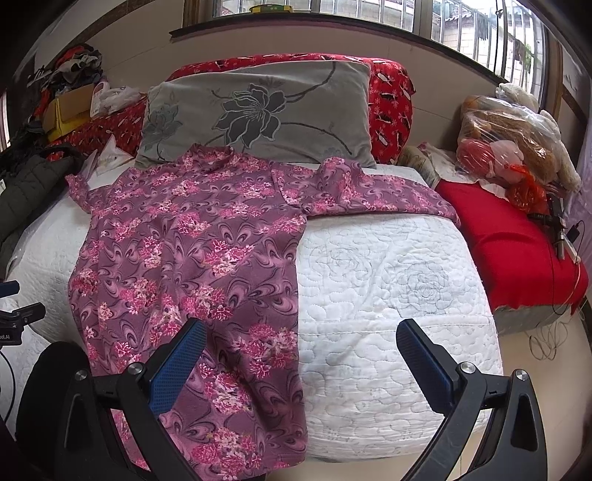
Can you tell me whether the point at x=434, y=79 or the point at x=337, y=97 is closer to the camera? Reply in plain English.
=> The point at x=337, y=97 is in front.
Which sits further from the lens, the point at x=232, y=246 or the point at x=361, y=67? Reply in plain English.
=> I think the point at x=361, y=67.
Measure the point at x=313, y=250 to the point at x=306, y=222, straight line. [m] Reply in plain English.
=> That's roughly 0.042 m.
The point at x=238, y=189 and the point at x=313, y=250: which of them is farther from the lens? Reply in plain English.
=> The point at x=238, y=189 is deeper.
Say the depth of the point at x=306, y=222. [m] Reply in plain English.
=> Roughly 0.320 m from the viewpoint.
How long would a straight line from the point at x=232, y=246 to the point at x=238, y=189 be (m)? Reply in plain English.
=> Around 0.148 m.
